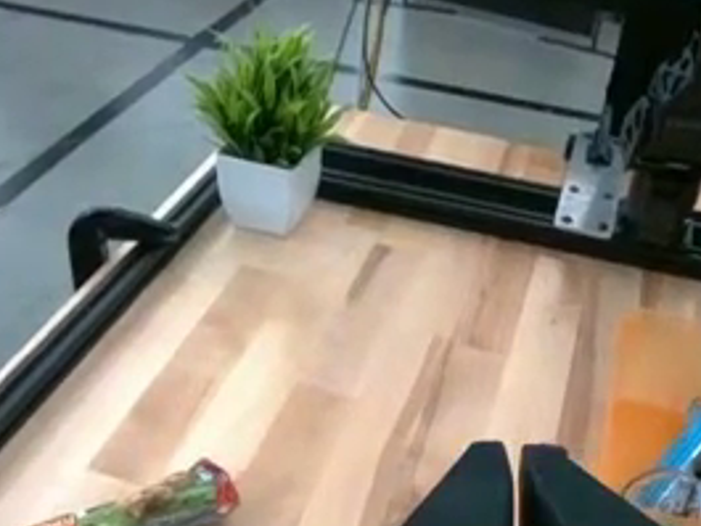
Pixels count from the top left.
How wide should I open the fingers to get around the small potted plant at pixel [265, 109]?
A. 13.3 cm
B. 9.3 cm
B. 9.3 cm
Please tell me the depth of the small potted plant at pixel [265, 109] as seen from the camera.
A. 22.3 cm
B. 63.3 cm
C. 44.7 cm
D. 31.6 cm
B. 63.3 cm
